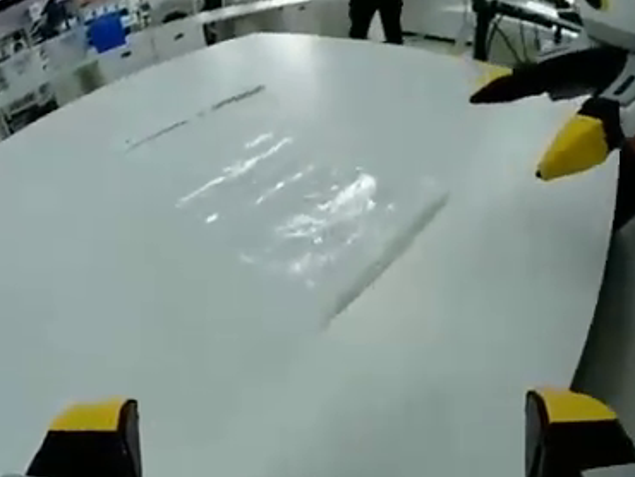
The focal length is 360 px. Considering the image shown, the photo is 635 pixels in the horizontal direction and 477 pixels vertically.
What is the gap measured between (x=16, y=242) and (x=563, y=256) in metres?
0.582

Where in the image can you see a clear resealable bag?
(314, 213)

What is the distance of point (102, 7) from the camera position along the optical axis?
3.992m

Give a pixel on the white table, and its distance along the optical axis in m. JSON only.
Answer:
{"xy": [78, 320], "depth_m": 0.244}

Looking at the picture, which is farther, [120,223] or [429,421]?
[120,223]

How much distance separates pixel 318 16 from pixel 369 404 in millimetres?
3644

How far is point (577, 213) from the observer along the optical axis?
29.1cm

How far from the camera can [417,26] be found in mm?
3891

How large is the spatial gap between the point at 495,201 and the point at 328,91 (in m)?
0.362

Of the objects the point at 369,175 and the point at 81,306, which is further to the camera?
the point at 369,175

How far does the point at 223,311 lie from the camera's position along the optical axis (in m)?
0.245

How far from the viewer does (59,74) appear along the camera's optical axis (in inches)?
63.12

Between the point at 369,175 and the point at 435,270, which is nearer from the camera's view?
the point at 435,270

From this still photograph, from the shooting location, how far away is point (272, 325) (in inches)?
9.22

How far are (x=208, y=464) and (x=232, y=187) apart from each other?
268 millimetres

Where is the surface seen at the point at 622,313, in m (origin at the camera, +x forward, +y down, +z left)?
(0.199, 0.057, -0.230)

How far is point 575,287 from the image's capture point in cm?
22.7

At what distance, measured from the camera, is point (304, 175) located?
0.370m

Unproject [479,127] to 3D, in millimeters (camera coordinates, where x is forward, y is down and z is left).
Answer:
(439, -149, -218)
